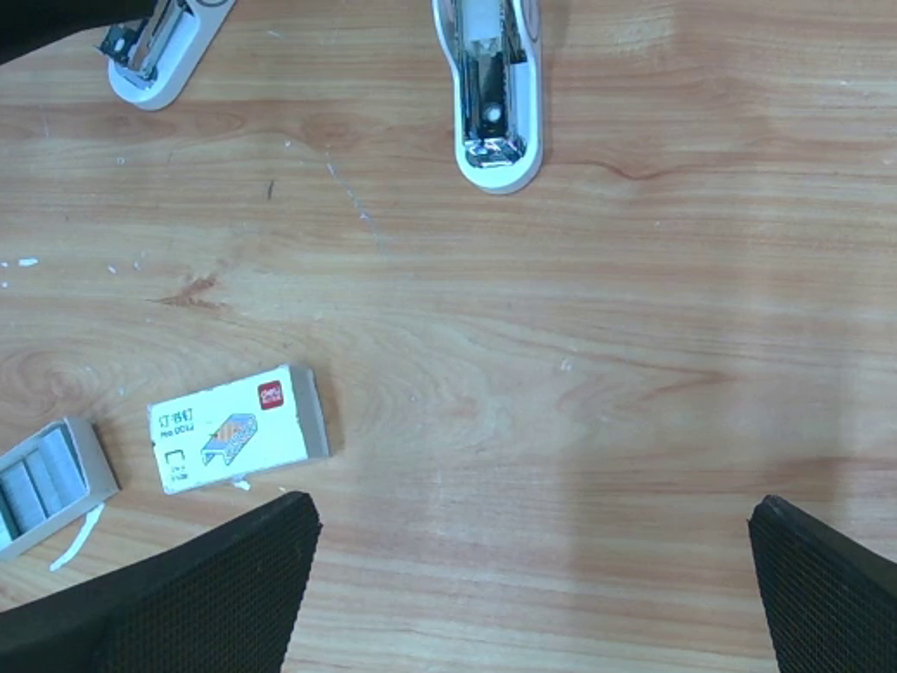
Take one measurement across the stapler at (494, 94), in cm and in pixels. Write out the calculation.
Physical size ≈ 2.7 cm
Endpoints: (455, 97), (541, 92)
Size in pixels = √((541 − 455)² + (97 − 92)²) = 86 px
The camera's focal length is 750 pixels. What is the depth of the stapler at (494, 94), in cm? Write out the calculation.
Depth = focal length × physical size ÷ size in pixels = 750 × 2.7 ÷ 86 = 23.5 cm
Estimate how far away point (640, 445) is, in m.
0.229
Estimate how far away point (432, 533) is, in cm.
24.3
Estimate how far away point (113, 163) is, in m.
0.273
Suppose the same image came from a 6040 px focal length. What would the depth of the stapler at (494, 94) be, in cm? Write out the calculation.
Depth = focal length × physical size ÷ size in pixels = 6040 × 2.7 ÷ 86 = 189.6 cm
